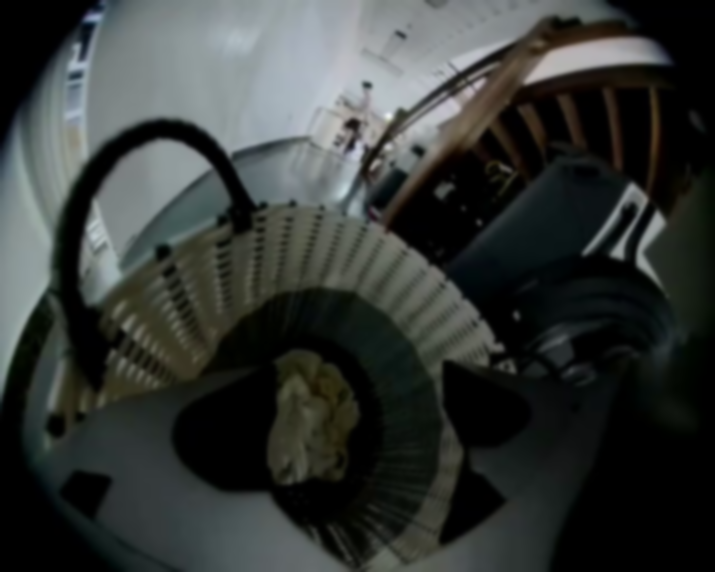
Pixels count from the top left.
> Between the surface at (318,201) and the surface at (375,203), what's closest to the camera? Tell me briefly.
The closer one is the surface at (318,201).
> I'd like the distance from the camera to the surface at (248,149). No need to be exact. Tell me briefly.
96 centimetres.
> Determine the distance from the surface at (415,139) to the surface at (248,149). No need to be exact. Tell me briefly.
About 134 centimetres.
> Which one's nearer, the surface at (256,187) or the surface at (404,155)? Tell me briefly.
The surface at (256,187).
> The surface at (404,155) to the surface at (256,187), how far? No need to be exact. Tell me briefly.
About 109 centimetres apart.
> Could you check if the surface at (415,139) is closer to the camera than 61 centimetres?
no
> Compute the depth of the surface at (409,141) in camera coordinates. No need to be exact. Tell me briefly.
Depth: 114 centimetres.
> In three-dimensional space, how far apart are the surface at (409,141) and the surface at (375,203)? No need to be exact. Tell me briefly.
62 centimetres
